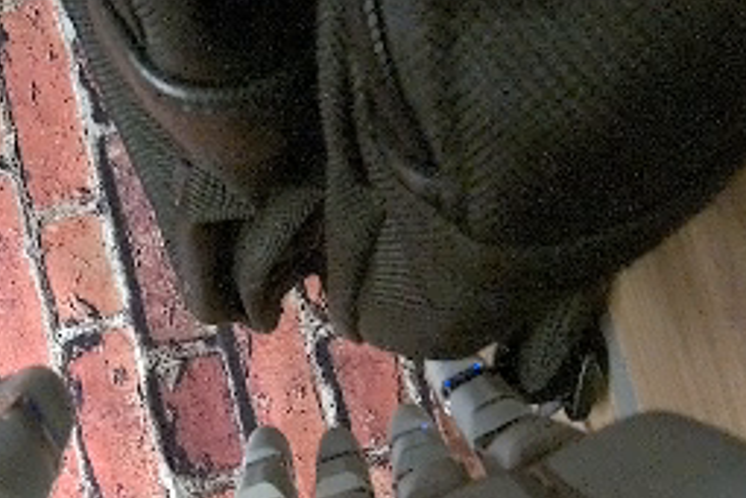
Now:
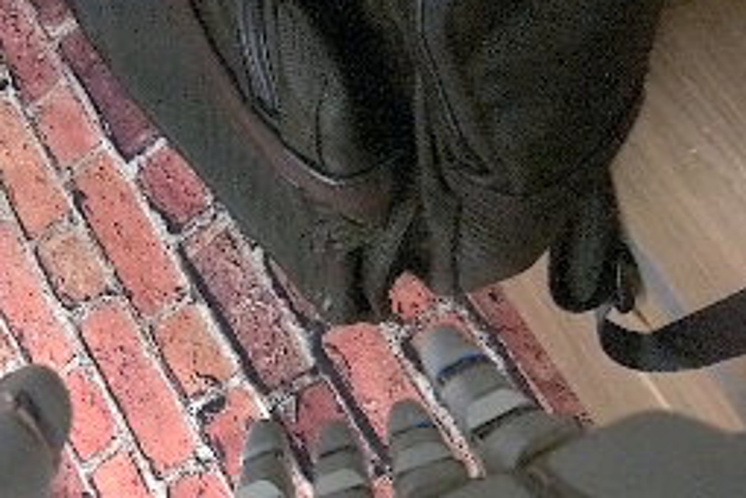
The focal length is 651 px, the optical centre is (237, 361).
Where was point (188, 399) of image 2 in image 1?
[58, 324]
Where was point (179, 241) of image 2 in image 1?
[101, 135]
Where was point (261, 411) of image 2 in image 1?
[138, 366]
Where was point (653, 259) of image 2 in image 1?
[632, 372]
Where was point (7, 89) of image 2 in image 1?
out of view
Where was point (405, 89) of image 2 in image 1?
out of view
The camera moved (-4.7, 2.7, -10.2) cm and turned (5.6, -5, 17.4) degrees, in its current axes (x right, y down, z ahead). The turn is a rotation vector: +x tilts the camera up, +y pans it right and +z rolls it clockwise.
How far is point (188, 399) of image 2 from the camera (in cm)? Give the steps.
In image 1: (58, 324)
Lens distortion: small
With the camera's turn undone = (58, 324) rotated by (-5.6, 5, -17.4) degrees = (123, 433)
Disparity in x = 123 - 188 = -65 px
Pixels from centre = 123 - 237 = -114 px
Depth = (focal length × move right - pixels from centre × move ahead) / disparity = (651 × (-4.7) - (-114) × (-10.2)) / (-65) = (-3059.7 - 1162.8) / (-65) = -4222.5 / (-65) = 65.0 cm
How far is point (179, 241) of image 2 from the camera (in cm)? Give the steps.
In image 1: (101, 135)
Lens distortion: small, but non-square pixels can throw off triangulation
Depth ≈ 68.8 cm
